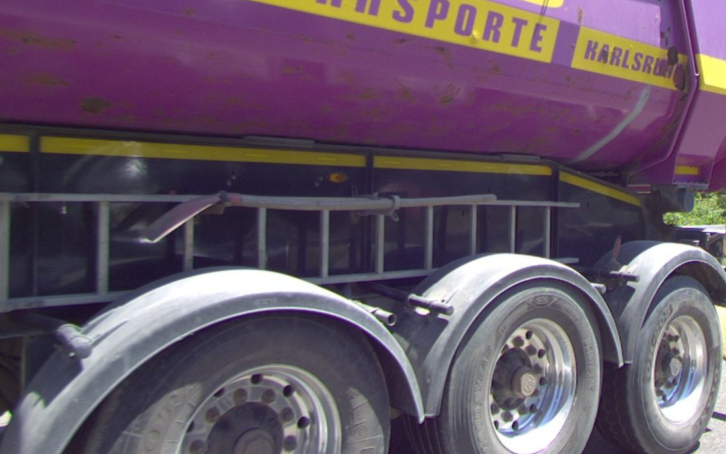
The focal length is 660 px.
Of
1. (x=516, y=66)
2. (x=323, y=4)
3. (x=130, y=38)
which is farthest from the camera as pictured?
(x=516, y=66)

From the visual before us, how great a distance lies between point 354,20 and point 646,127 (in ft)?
7.36

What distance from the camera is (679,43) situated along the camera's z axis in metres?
3.49

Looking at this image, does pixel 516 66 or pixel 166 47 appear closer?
pixel 166 47

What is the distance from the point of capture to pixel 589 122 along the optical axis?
11.5 feet

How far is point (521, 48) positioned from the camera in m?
2.88

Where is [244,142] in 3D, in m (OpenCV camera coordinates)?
(-0.45, -0.32, 2.61)

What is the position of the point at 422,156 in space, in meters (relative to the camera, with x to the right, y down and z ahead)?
(0.29, -0.32, 3.09)

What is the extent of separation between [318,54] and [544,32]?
1155 mm

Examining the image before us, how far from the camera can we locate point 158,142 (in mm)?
2404

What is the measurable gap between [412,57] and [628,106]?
1.56 metres

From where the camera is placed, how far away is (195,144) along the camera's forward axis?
2.49m

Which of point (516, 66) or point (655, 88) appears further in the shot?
point (655, 88)

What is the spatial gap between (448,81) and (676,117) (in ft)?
5.98

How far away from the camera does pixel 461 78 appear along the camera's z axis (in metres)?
2.82

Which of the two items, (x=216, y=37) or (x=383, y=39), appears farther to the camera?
(x=383, y=39)

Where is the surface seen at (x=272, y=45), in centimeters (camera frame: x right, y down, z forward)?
(-31, -62, 234)

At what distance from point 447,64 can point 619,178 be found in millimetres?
1877

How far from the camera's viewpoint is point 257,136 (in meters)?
2.63

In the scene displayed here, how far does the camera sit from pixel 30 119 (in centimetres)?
219

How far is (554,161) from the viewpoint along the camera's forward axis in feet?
11.7

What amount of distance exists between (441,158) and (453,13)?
0.74 m

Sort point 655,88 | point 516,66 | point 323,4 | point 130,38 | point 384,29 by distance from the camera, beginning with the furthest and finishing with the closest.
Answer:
1. point 655,88
2. point 516,66
3. point 384,29
4. point 323,4
5. point 130,38
